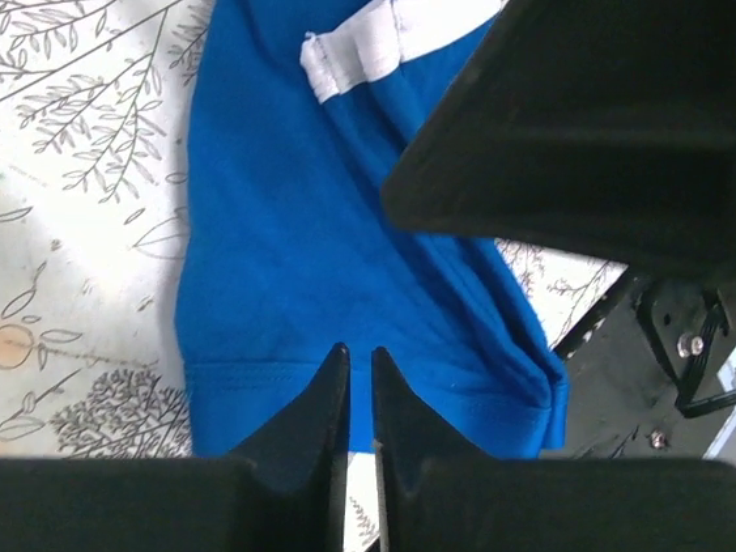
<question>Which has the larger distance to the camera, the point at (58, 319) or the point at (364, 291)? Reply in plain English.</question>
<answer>The point at (364, 291) is the more distant one.</answer>
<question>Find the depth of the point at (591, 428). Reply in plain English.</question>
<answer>It's 27.9 cm away.</answer>
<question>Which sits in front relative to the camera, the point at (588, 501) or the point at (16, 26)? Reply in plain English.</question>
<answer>The point at (588, 501).</answer>
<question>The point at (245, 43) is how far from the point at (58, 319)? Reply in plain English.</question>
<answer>It's about 10.5 cm.</answer>
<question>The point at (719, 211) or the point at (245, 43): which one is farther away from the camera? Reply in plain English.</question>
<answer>It's the point at (245, 43).</answer>
